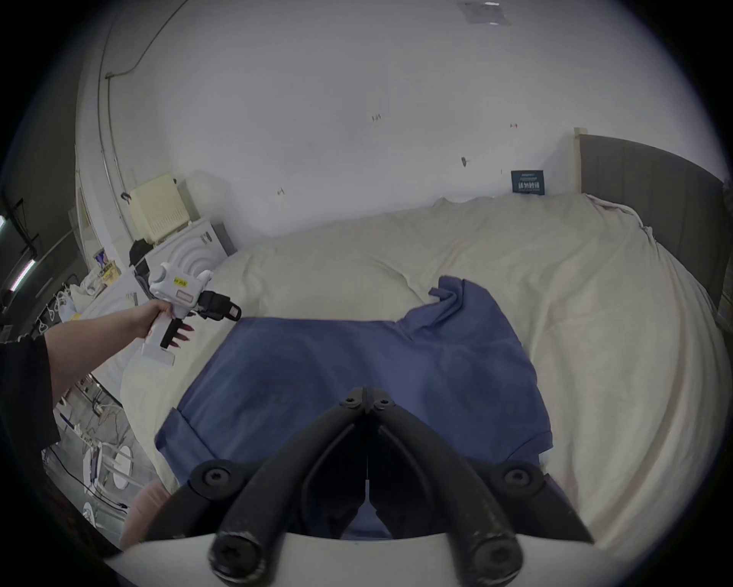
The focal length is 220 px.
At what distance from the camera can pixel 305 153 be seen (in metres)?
0.947

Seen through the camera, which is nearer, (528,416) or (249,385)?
(528,416)

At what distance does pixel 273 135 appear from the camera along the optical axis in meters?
0.905

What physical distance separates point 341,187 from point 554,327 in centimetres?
106.2

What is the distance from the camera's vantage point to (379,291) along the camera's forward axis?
444 mm

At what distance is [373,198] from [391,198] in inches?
3.55

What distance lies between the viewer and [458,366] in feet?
0.831

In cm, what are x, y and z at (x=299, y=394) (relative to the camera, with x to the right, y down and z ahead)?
(-10.1, 15.0, 29.2)

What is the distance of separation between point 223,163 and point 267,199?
17.39 inches

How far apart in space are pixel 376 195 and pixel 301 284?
674mm

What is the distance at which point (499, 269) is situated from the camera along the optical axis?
37.6 centimetres

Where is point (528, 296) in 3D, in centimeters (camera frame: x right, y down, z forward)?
(26.8, 0.5, 29.5)

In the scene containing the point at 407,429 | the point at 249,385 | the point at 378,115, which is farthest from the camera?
the point at 378,115

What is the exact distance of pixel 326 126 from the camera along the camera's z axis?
839mm

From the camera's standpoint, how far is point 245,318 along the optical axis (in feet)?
1.690

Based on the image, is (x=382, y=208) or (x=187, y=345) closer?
(x=187, y=345)

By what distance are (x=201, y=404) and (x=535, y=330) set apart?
0.593m

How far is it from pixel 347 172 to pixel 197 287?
88.5 cm

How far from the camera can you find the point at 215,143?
96.6 centimetres

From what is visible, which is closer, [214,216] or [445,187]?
[445,187]

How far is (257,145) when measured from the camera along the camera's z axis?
0.955 metres

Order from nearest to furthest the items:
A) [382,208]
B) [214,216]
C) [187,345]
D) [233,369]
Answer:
[233,369], [187,345], [382,208], [214,216]

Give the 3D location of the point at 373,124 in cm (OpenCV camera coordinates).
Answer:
(3.0, -77.0, 79.2)
